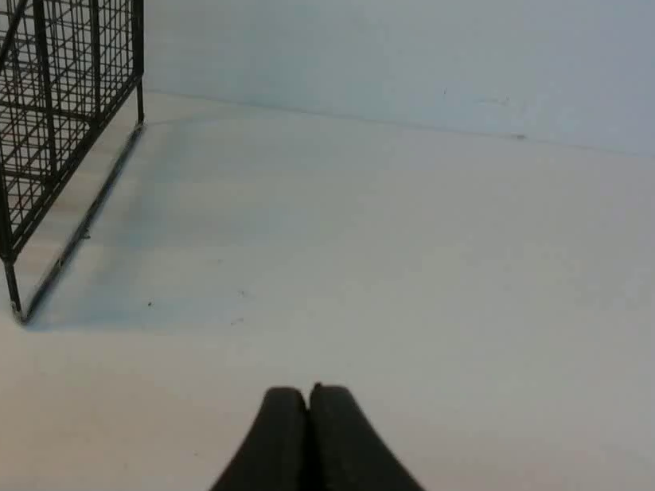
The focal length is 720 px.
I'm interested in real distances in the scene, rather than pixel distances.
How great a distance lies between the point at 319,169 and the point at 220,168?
6.7 centimetres

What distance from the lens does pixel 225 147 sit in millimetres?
495

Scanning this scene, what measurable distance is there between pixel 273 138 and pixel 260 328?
20.1cm

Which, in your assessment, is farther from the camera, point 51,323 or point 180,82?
point 180,82

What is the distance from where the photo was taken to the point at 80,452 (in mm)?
277

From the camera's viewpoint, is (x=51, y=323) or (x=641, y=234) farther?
(x=641, y=234)

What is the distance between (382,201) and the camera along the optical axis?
458 mm

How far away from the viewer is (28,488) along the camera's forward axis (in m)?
0.260

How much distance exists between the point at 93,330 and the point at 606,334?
10.00 inches

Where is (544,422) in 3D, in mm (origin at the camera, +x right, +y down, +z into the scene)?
(94, 78, 322)

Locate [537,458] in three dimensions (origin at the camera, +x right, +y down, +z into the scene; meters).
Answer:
(0.087, 0.088, 0.305)

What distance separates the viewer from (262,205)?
0.441 meters

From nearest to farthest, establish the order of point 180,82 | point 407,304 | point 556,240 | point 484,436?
point 484,436 → point 407,304 → point 556,240 → point 180,82

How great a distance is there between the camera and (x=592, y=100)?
529mm

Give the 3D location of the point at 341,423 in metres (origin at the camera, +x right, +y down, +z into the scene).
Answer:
(0.002, 0.025, 0.099)

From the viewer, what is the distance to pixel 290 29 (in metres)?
0.519

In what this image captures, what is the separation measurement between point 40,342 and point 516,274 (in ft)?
0.829

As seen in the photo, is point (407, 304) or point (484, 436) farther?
point (407, 304)

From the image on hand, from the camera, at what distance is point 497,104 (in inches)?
21.18

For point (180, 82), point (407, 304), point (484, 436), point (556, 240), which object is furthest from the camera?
point (180, 82)

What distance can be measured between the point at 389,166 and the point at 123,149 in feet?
0.590

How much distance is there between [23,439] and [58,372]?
0.038 metres

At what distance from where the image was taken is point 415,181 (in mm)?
483
